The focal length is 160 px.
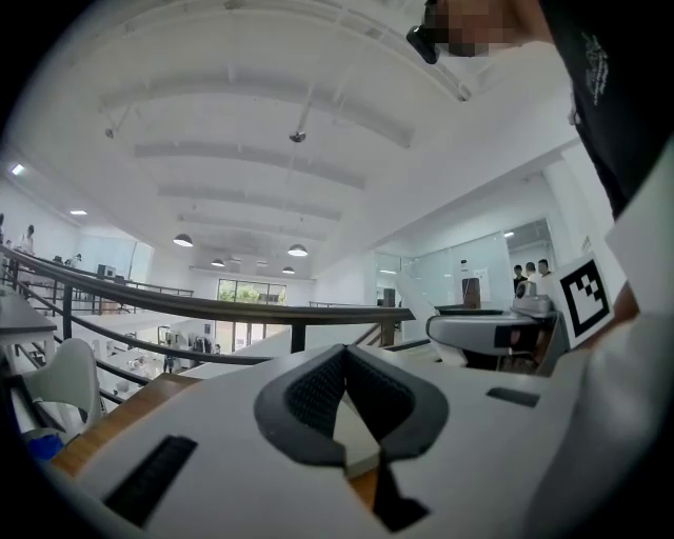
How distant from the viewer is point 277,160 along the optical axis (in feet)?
9.11

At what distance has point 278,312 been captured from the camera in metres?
0.62

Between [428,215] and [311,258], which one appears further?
[311,258]

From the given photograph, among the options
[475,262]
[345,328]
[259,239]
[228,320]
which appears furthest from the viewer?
[259,239]

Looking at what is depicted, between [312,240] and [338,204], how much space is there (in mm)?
2015

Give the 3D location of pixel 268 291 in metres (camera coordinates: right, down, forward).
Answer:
(-3.063, 0.965, 6.435)

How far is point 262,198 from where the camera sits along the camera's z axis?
3.97m

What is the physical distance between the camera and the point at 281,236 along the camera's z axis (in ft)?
18.83

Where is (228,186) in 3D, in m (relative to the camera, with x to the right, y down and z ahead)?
(-2.893, -2.124, 3.366)

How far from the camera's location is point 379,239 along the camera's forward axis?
9.738 ft

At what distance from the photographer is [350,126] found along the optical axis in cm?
210.3

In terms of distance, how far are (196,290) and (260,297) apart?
2.88 m

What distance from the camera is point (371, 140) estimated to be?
235.0 centimetres

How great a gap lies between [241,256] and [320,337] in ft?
18.11

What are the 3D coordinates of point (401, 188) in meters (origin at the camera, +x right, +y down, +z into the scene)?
(1.062, -1.368, 2.463)

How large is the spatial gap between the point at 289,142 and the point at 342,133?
3.303ft

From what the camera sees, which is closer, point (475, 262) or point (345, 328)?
point (345, 328)

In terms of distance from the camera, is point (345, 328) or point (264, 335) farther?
point (264, 335)

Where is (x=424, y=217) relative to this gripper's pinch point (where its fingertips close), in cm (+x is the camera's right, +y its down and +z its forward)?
(123.2, -80.1, 199.2)

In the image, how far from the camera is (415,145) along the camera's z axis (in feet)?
6.98

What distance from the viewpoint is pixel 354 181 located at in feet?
11.29

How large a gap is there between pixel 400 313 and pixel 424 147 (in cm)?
261.2

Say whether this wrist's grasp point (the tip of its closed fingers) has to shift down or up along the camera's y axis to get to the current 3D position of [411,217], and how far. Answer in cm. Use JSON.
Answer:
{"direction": "up", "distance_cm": 84.7}

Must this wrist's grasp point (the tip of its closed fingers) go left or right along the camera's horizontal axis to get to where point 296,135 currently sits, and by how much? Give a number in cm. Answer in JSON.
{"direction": "left", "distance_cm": 51.9}

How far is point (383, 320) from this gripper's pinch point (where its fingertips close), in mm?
787

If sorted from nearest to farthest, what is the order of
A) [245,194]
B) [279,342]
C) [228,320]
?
1. [228,320]
2. [279,342]
3. [245,194]

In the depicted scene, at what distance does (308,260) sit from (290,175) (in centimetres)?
428.6
